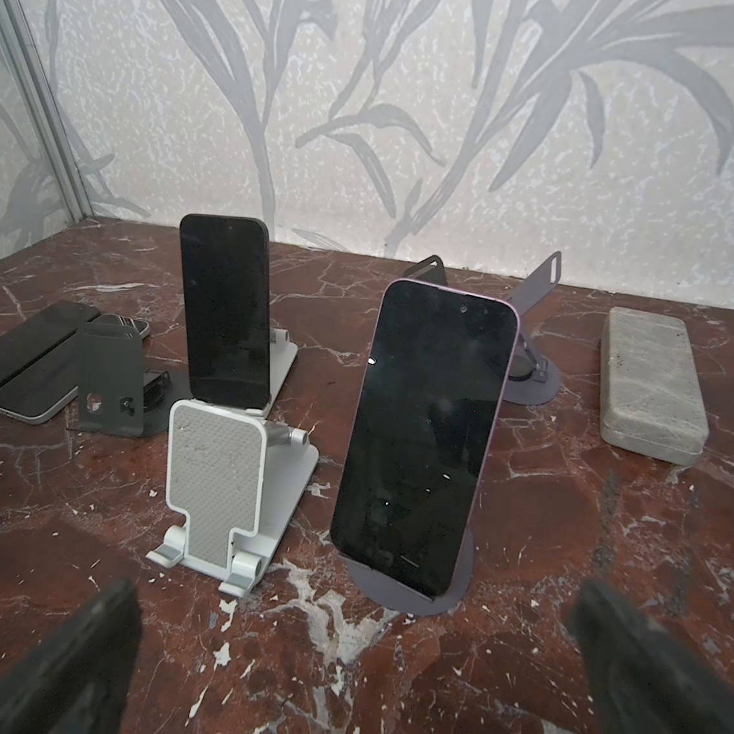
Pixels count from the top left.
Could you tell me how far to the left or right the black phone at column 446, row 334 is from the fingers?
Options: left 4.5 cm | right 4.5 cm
right 4.5 cm
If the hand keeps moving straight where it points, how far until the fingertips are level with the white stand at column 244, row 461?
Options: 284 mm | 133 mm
133 mm
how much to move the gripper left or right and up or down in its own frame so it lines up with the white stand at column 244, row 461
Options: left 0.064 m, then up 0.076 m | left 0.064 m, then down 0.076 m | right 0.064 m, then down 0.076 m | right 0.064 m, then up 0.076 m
left 0.064 m, then down 0.076 m
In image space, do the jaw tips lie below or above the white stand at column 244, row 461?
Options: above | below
below
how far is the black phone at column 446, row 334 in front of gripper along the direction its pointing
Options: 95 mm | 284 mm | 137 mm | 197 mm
137 mm
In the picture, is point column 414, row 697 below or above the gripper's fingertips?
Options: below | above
below
